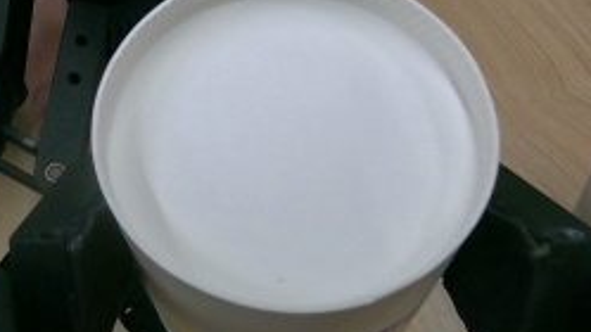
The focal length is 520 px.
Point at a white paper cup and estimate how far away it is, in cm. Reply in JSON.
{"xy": [297, 129], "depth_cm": 7.8}
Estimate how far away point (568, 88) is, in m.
0.248
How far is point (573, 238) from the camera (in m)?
0.069
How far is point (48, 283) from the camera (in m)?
0.070
